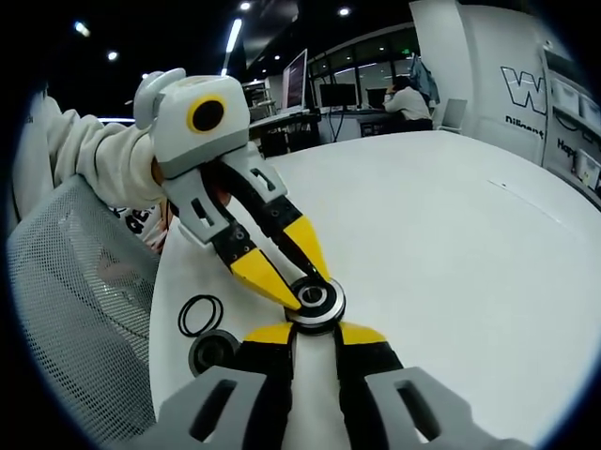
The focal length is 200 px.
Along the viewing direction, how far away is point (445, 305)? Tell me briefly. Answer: I'd estimate 4.6 inches.
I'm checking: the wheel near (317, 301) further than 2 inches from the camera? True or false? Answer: True.
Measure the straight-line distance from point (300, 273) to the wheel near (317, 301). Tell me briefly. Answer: roughly 2.1 inches
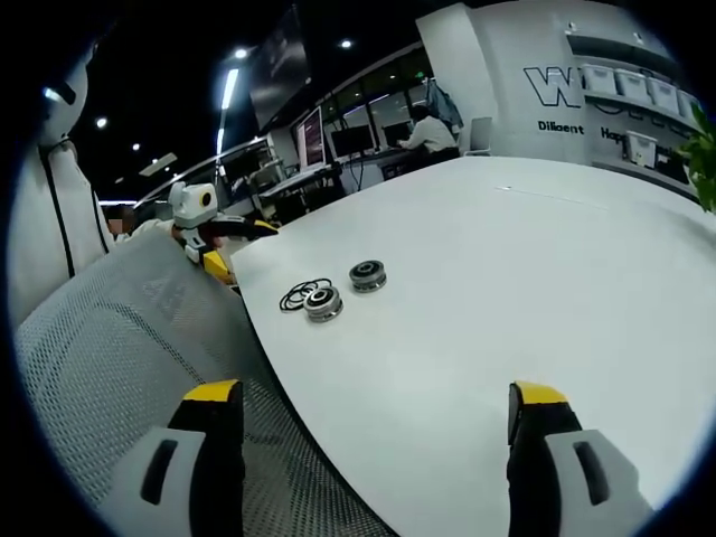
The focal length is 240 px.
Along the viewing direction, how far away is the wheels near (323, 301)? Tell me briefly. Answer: I'd estimate 9.7 inches.
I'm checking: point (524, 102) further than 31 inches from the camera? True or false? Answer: True.
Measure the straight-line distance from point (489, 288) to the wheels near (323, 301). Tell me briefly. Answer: roughly 6.8 inches
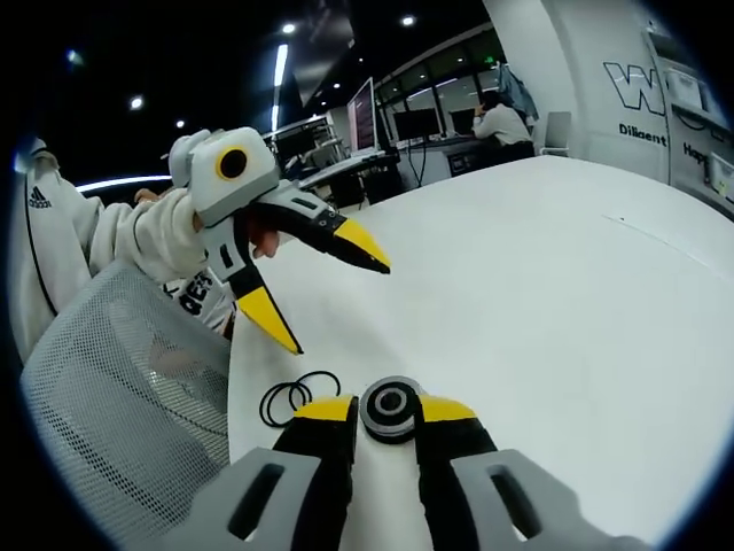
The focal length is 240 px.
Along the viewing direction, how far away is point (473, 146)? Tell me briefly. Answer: I'd estimate 65.4 inches.
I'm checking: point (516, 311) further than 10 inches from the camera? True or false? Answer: False.
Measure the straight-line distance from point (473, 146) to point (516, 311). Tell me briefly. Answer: roughly 78.1 inches
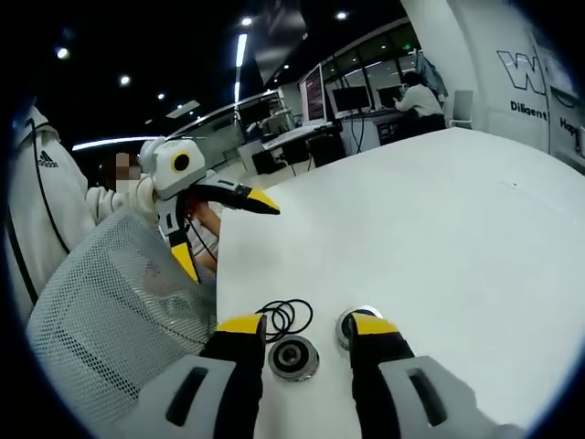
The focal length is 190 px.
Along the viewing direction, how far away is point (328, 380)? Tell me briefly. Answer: I'd estimate 4.8 inches.
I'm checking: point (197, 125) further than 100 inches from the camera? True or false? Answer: True.
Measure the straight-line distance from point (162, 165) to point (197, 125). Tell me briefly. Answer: roughly 212.0 inches
